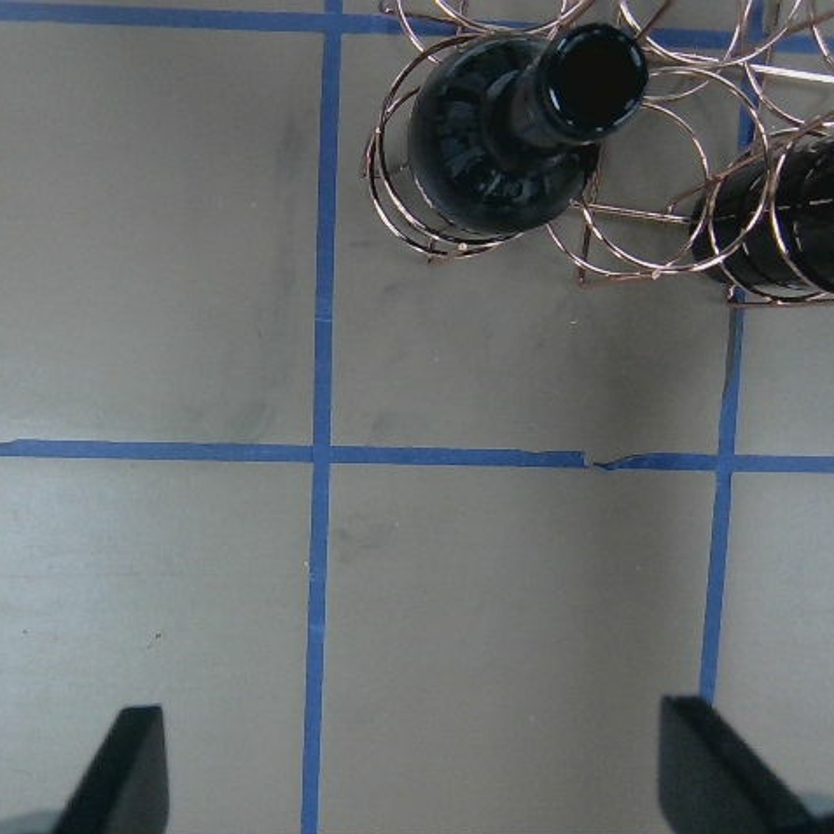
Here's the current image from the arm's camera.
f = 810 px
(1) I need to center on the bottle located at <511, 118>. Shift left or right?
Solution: That's right.
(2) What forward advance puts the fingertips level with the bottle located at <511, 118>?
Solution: About 0.095 m along the axis.
